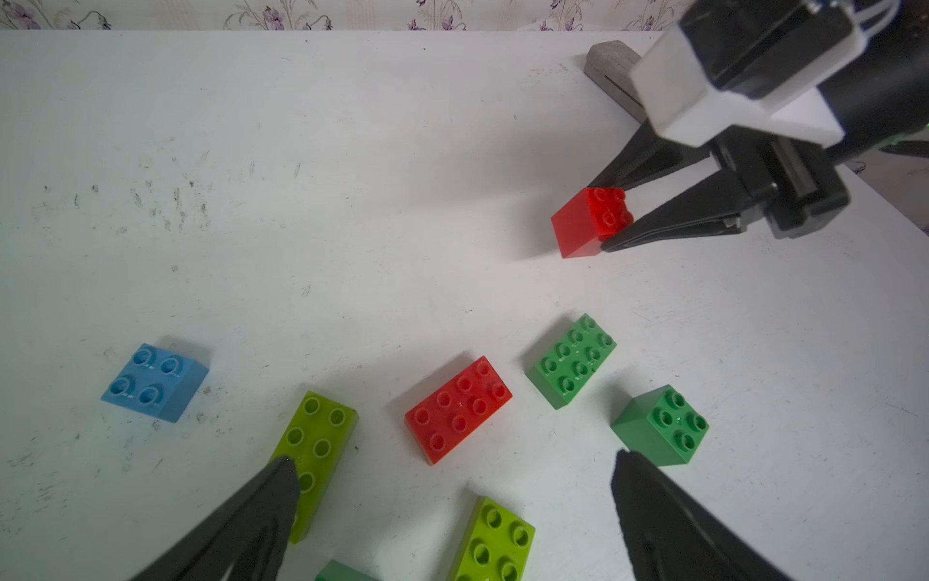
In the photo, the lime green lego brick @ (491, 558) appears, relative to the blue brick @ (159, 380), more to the right.
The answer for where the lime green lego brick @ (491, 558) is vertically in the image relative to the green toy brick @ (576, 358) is down.
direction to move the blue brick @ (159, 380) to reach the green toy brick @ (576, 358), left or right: right
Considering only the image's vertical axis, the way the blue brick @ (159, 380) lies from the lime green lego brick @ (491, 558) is up.
